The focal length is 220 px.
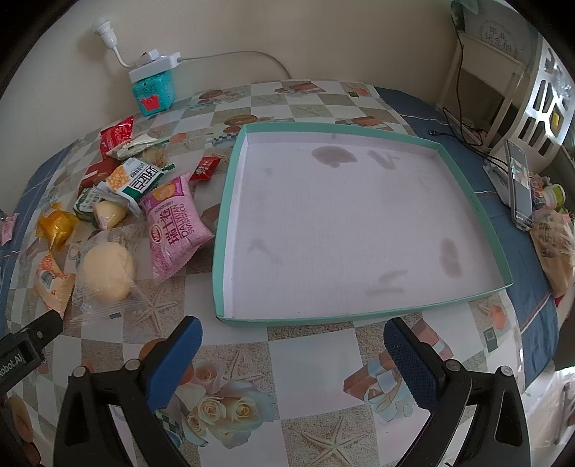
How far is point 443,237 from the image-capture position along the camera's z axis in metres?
0.202

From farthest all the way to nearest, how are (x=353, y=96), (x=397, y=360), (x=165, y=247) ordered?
(x=353, y=96) → (x=165, y=247) → (x=397, y=360)

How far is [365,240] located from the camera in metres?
0.196

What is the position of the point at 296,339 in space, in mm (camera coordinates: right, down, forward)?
(4, 64, 155)

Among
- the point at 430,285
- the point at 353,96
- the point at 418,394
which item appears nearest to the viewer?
the point at 418,394

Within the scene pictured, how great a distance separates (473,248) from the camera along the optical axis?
0.647 feet

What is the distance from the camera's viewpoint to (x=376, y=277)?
0.179 metres

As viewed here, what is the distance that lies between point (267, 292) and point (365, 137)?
0.788 ft

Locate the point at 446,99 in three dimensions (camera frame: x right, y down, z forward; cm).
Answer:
(45.0, -44.8, 40.3)

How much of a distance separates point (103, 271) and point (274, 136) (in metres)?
0.244

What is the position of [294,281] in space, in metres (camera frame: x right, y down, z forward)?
(0.002, 0.022, 0.176)

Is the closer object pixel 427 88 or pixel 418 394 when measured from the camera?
pixel 418 394

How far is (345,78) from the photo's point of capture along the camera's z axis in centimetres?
41.2

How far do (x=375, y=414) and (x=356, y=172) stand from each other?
245mm

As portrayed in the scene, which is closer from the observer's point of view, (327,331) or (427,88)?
(327,331)

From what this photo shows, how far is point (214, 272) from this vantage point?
0.144 meters

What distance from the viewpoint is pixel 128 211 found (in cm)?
20.7

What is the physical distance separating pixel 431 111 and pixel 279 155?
0.472 m

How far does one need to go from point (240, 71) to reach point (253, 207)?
16.09 inches

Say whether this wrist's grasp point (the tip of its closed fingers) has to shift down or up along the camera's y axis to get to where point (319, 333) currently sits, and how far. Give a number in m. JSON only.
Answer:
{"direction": "down", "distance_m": 0.024}

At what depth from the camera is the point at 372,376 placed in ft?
0.458

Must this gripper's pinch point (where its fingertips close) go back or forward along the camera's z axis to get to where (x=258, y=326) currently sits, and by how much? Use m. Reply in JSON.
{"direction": "forward", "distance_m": 0.030}

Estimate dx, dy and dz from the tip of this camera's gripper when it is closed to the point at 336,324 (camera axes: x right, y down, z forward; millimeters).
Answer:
(33, 18, 32)

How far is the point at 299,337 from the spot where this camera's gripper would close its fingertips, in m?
0.038

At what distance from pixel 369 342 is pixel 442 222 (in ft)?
0.547

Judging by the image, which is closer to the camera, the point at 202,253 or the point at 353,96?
the point at 202,253

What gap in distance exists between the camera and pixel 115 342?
5.52 inches
